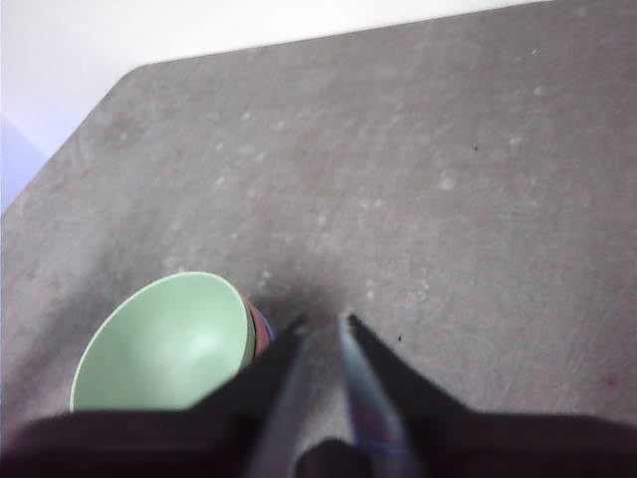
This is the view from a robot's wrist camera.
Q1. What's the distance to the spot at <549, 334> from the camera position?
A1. 14.1 inches.

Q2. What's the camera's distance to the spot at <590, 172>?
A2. 16.9 inches.

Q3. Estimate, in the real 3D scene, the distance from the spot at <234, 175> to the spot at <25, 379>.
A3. 14.1 inches.

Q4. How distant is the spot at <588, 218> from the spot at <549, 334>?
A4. 4.7 inches.

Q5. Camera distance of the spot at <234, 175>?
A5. 24.7 inches.

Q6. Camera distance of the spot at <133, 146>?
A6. 30.4 inches.

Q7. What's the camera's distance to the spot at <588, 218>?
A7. 15.9 inches.

